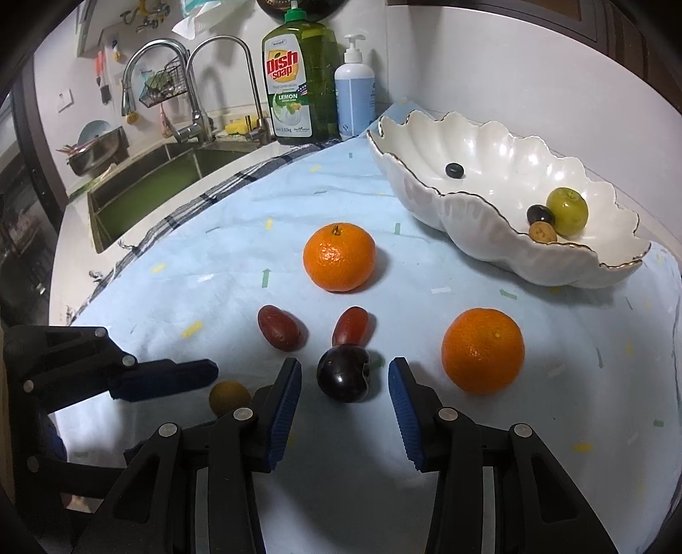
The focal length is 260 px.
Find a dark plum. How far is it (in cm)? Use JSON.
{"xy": [343, 373], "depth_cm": 11.5}
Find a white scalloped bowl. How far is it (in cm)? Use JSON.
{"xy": [490, 239], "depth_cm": 12.8}
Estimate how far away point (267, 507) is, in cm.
8.7
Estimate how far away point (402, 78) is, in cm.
29.8
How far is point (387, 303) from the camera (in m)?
0.16
